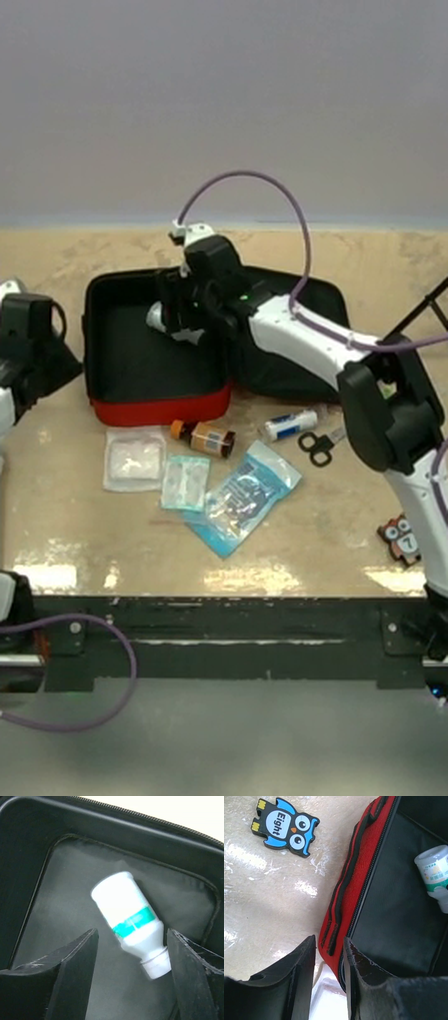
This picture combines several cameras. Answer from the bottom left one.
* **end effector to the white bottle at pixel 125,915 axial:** 2.0 cm
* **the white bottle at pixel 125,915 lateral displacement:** 0.6 cm to the left
